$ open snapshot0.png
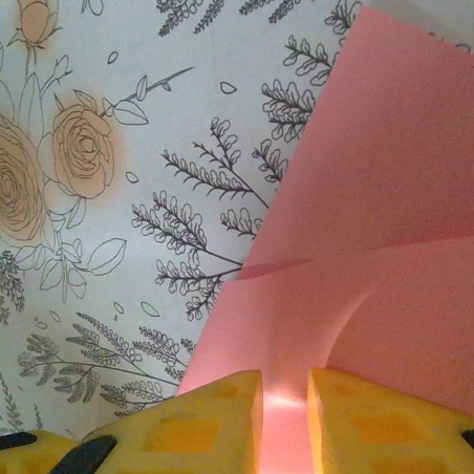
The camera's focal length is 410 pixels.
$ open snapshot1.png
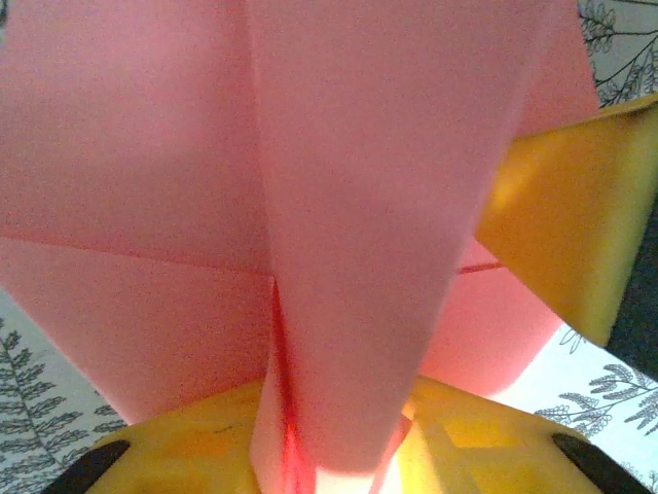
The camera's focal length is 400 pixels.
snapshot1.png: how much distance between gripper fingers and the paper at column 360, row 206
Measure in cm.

4.4 centimetres.

